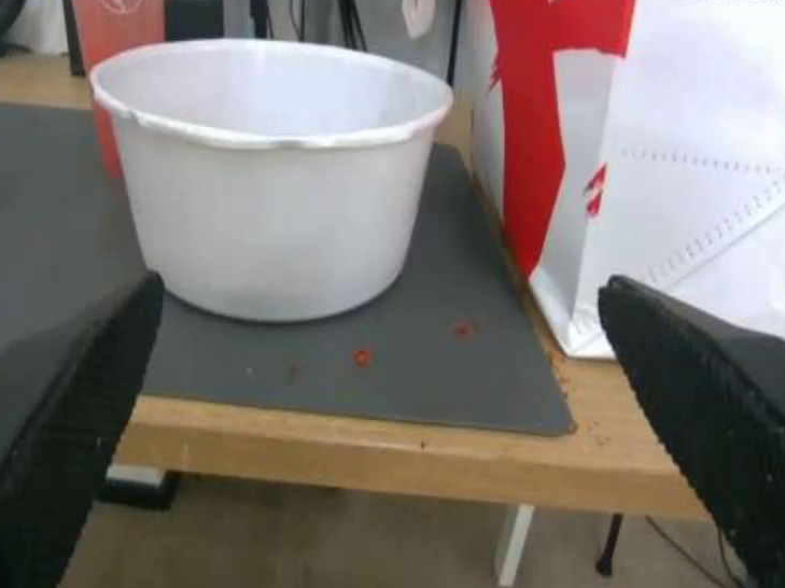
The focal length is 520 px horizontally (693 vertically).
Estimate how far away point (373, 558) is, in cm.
122.4
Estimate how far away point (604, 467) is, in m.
0.240
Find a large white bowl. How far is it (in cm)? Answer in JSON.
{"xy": [276, 157], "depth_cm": 25.7}
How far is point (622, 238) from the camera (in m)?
0.282
